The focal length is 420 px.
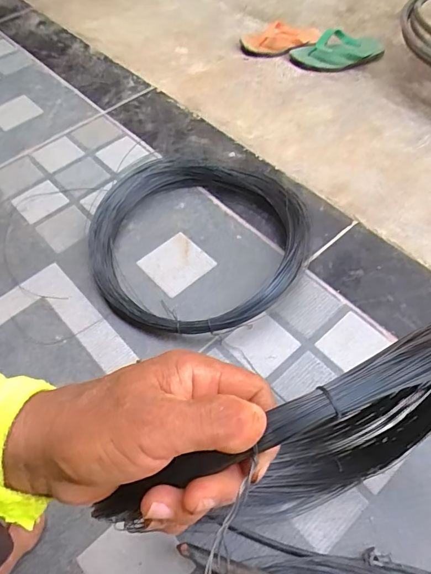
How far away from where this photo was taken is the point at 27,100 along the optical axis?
787 millimetres

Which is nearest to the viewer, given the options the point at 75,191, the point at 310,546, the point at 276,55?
the point at 310,546

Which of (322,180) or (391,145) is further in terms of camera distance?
(391,145)

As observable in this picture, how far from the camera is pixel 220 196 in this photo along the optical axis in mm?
649

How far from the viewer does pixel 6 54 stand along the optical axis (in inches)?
33.86

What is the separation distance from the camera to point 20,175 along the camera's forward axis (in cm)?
69.3

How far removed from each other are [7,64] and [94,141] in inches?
12.08

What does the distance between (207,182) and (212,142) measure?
0.11m

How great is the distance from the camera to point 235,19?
100.5cm

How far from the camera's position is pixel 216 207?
627 mm

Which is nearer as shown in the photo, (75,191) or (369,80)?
(75,191)

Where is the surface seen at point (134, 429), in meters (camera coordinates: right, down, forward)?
(-0.034, 0.060, 0.177)

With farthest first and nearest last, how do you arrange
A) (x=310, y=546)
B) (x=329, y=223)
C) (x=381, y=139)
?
(x=381, y=139) > (x=329, y=223) > (x=310, y=546)

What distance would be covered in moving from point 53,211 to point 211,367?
0.52m

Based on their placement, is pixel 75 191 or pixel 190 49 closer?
pixel 75 191

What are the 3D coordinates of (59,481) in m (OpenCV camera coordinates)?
(-0.073, 0.091, 0.197)

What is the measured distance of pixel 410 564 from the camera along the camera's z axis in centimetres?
38.6

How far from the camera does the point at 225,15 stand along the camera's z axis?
3.326ft

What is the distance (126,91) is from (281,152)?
333 millimetres

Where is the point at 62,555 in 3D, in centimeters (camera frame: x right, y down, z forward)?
(-14.9, 26.2, 40.8)

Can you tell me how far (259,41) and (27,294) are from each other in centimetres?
71.4

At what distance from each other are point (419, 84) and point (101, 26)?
2.223ft

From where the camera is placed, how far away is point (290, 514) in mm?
414
